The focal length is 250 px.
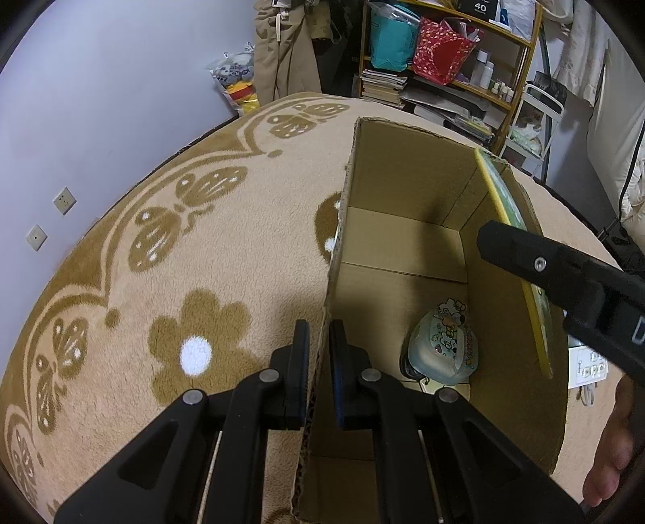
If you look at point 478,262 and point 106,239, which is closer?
point 478,262

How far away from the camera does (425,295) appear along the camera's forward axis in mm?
210

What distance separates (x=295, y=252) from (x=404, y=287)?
0.106 metres

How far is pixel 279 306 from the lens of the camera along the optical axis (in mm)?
206

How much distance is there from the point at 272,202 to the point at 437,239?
0.610 ft

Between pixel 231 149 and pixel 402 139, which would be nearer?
pixel 402 139

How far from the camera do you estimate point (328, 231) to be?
0.815 feet

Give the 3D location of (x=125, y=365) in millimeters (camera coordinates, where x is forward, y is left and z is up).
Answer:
(168, 184, -98)

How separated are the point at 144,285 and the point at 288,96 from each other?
510 mm

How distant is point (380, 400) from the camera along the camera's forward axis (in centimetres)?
6.4

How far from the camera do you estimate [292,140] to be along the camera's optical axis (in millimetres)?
350

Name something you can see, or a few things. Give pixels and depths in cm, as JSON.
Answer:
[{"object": "round tin", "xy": [443, 351], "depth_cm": 14.9}]

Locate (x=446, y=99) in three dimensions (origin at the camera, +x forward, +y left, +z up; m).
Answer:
(0.804, -0.555, 0.715)

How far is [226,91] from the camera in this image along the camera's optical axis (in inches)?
34.14

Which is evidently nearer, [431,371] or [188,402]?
[188,402]

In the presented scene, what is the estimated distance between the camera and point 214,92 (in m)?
0.896

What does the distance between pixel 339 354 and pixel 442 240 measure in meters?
0.204

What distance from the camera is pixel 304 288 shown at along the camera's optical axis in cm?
21.5
